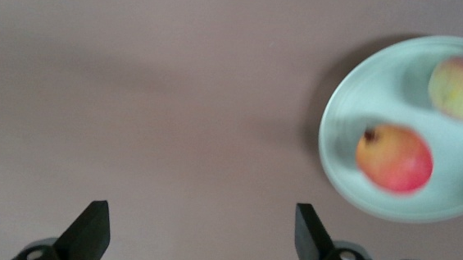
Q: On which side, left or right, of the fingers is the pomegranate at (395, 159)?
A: right
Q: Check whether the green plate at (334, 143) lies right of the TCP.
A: yes
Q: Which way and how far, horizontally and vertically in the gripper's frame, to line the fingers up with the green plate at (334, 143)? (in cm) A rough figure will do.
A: right 15, then down 3
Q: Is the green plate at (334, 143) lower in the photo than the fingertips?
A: no
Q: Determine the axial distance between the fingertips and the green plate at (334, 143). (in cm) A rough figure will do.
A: 23
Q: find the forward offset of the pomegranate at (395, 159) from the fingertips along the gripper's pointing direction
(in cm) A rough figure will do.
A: 17
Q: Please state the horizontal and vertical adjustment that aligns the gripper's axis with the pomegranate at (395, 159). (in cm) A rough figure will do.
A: right 19, then down 3
